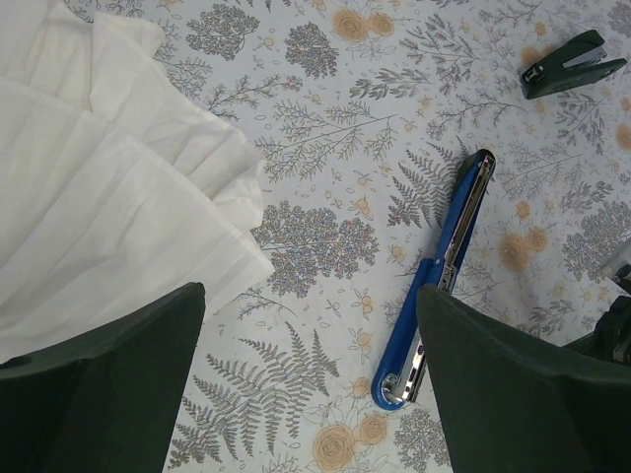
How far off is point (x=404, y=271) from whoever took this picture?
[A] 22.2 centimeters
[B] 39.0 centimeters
B

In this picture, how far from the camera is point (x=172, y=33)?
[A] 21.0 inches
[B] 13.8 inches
B

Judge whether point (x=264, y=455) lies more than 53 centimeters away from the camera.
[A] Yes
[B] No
B

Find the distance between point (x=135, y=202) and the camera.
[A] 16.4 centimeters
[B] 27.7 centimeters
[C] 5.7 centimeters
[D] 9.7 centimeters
B

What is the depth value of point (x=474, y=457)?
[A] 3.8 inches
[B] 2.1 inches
A

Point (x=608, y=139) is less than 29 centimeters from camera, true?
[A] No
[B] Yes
A

